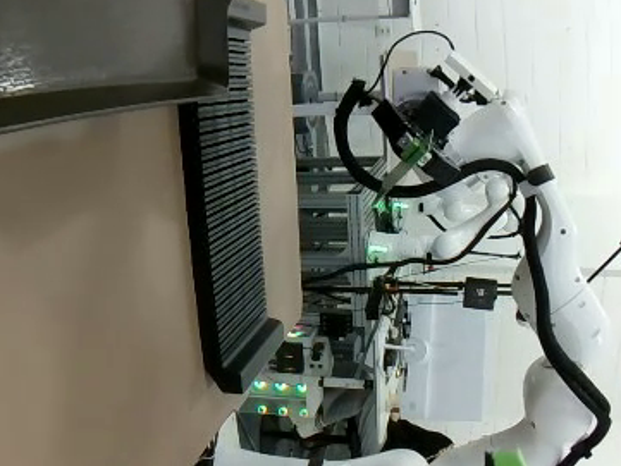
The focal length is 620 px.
Of the spot at x=405, y=415 and the rack at x=236, y=210, the more remote from the camera is the spot at x=405, y=415.
Of the spot at x=508, y=353 and the spot at x=104, y=110, the more remote from the camera is the spot at x=508, y=353.
Of the spot at x=489, y=16 and the spot at x=403, y=394, the more remote from the camera is the spot at x=489, y=16.
The real-world distance between the spot at x=104, y=110 and the rack at x=236, y=210 is approximately 0.36 m.
Seen from the camera, the spot at x=203, y=263 lies at a depth of 0.71 m.
The estimated depth of the spot at x=253, y=365 from the camera is 0.81 m.
The 3D distance between the spot at x=203, y=263 and the spot at x=405, y=415 comes to 2.38 m.
The spot at x=508, y=353 and the spot at x=403, y=394 sit about 2.02 m from each other.
